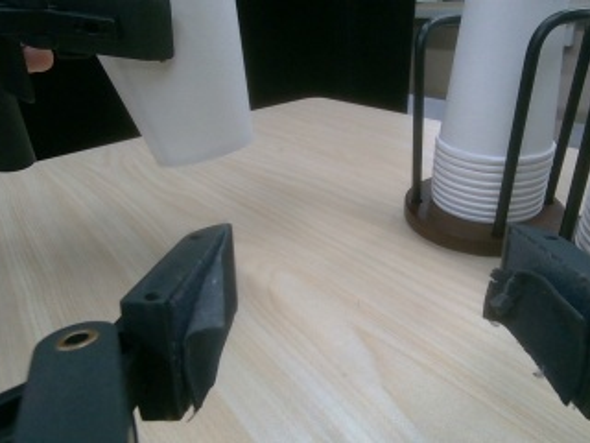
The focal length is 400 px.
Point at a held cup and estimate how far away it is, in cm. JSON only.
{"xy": [187, 83], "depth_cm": 17.8}
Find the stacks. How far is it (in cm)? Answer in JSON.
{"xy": [496, 120], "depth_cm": 22.8}
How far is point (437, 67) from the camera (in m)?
2.004
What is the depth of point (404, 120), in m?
0.508
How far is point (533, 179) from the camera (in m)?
0.244
